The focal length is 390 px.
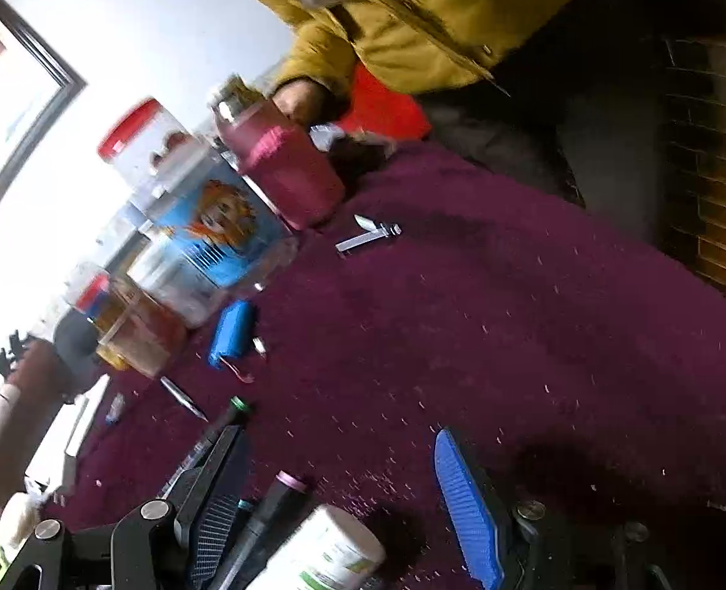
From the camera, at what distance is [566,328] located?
157 millimetres

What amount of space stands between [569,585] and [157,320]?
0.444 m

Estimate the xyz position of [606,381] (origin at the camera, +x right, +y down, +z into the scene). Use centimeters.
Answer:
(9.9, 3.2, 13.0)

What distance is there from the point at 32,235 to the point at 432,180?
1923mm

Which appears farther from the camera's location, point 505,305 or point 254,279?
point 254,279

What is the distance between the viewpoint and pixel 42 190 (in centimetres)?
126.1

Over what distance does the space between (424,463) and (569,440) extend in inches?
2.55

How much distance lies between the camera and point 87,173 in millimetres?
1317

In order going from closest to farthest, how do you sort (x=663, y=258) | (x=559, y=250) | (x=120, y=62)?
(x=663, y=258), (x=559, y=250), (x=120, y=62)

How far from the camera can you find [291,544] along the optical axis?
12.6cm

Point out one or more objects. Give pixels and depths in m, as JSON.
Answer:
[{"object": "green label", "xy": [320, 587], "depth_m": 0.111}]

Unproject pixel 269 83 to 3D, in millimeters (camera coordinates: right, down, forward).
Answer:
(-372, -896, 1404)

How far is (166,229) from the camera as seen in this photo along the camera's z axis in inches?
13.31

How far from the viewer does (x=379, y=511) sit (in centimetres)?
15.1

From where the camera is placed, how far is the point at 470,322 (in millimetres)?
199

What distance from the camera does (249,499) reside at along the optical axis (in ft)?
0.645

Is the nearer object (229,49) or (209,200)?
(209,200)

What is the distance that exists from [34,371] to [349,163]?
1.832 metres
